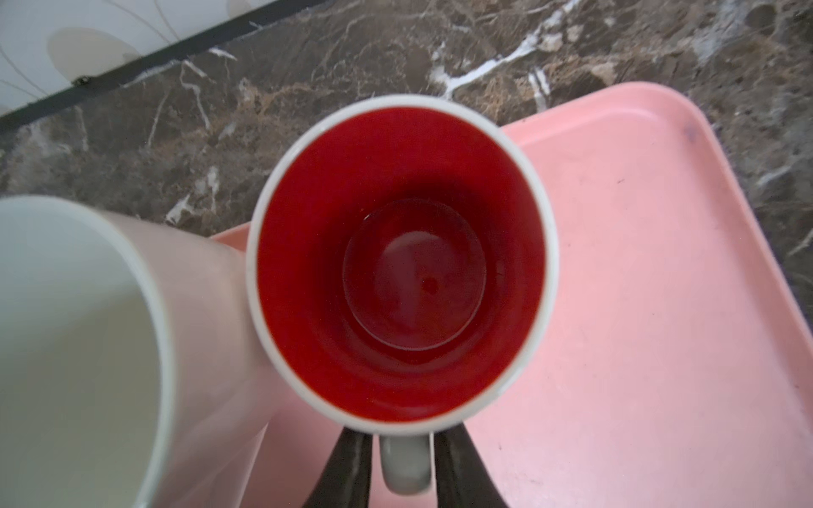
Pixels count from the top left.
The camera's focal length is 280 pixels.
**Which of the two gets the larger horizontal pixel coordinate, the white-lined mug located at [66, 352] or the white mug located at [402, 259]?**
The white mug

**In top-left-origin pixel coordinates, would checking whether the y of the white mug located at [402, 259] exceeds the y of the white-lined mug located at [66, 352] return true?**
No

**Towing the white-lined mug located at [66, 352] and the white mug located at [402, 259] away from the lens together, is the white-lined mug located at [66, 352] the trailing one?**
Yes

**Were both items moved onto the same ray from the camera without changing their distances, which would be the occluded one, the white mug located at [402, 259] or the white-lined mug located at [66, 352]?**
The white mug

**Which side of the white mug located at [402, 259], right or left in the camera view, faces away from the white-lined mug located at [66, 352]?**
Right

